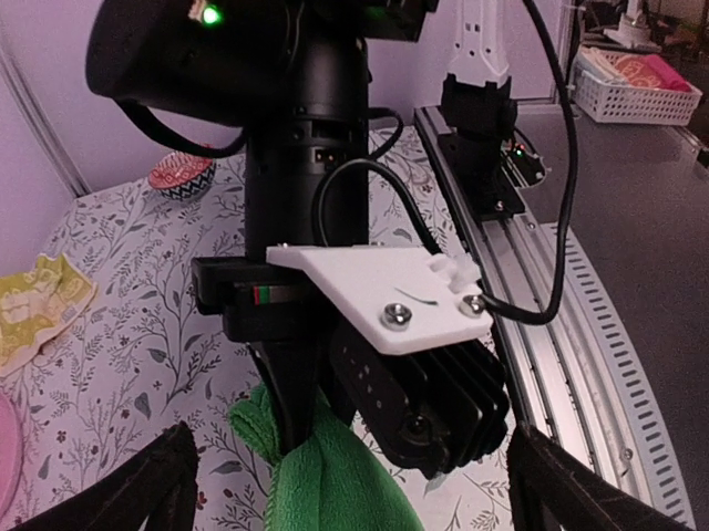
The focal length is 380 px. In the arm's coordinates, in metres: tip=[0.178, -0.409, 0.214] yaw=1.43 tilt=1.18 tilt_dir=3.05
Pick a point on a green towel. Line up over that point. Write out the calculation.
Green towel: pixel (330, 486)
Going straight down, the gripper lands at: (372, 483)
Error right in the image ≈ -0.018 m
Error up in the image ≈ -0.001 m
Image right, in the arm's axes = (cos(yaw), sin(yaw)) = (cos(1.43), sin(1.43)) = (0.140, 0.990)
Image up, in the arm's axes = (-sin(yaw), cos(yaw)) = (-0.990, 0.140)
Move = error right * image right + error up * image up = -0.018 * (0.140, 0.990) + (-0.001) * (-0.990, 0.140) = (-0.002, -0.018) m
Goal = tip + move = (0.178, -0.409) + (-0.002, -0.018) = (0.176, -0.427) m
Length of the move = sqrt((-0.002)^2 + (-0.018)^2) = 0.018 m
Lined up to begin with (within 0.02 m)? 0.018 < 0.02, so yes
